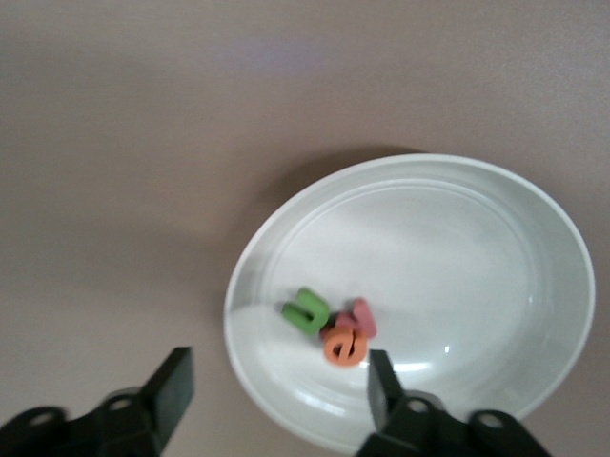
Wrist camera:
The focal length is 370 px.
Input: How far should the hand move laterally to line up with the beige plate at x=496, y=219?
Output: For the beige plate at x=496, y=219: 11.0 centimetres right.
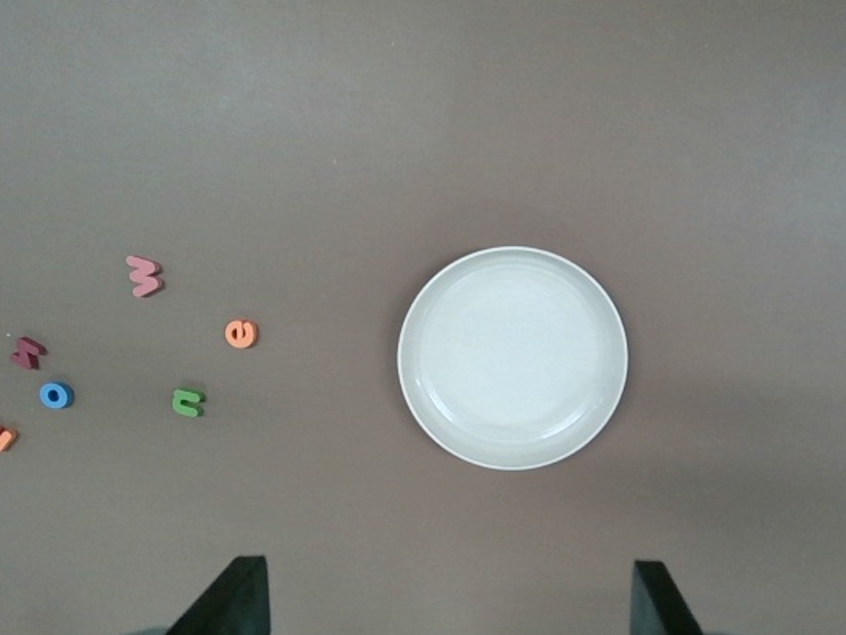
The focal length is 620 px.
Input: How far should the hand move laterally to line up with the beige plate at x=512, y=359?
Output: For the beige plate at x=512, y=359: 2.9 centimetres right.
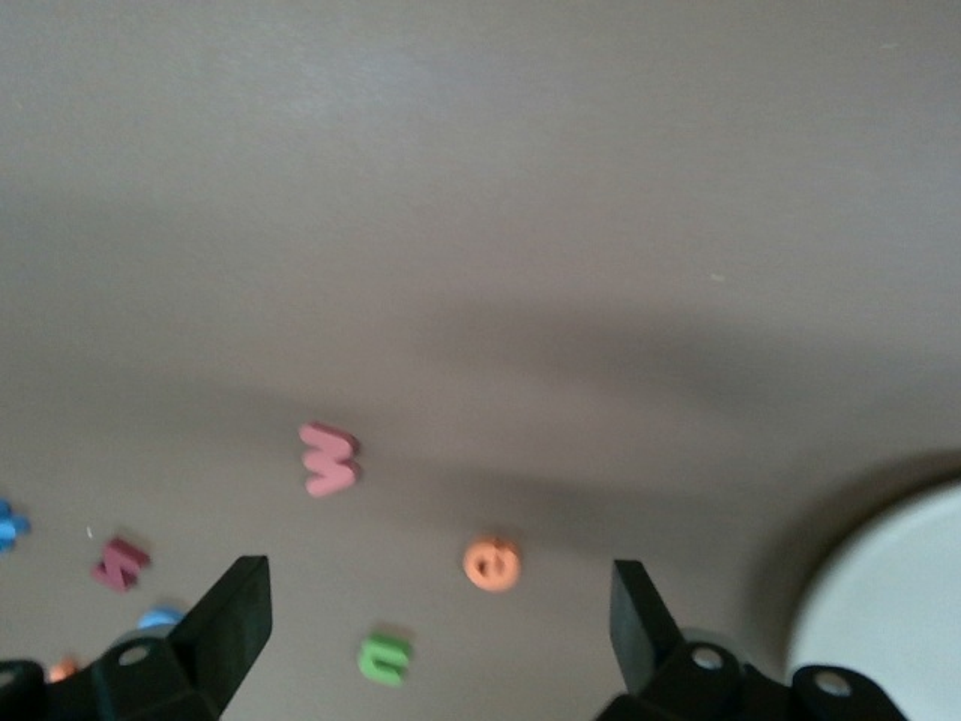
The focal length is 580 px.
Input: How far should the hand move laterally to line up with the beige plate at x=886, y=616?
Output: For the beige plate at x=886, y=616: 20.9 centimetres right.
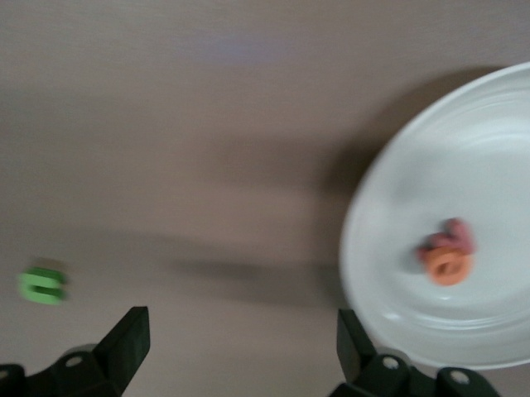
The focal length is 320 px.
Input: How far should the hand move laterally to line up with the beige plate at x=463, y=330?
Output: For the beige plate at x=463, y=330: 15.3 centimetres right.
